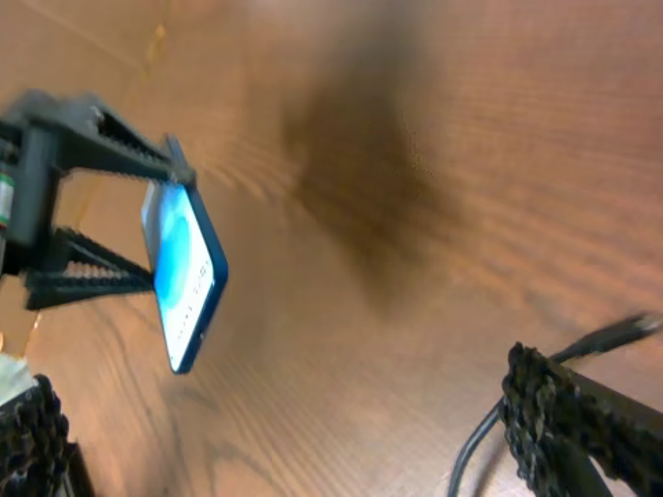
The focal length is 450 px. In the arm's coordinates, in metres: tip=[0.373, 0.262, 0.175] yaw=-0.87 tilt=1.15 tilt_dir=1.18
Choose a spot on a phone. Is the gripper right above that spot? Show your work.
Phone: pixel (187, 260)
Spot straight below the gripper: (548, 459)
Error right in the picture ≈ -0.099 m
Error up in the picture ≈ 0.086 m
Picture right, in the arm's axes = (cos(yaw), sin(yaw)) = (cos(-0.87), sin(-0.87)) = (0.645, -0.764)
Picture up, in the arm's axes = (-sin(yaw), cos(yaw)) = (0.764, 0.645)
Move = error right × picture right + error up × picture up = -0.099 × (0.645, -0.764) + 0.086 × (0.764, 0.645) = (0.002, 0.131) m
New position = tip + move = (0.373, 0.262) + (0.002, 0.131) = (0.375, 0.393) m
Length of the move = √(0.002² + 0.131²) = 0.131 m
Lined up (within 0.02 m)? 0.131 ≥ 0.02, so no
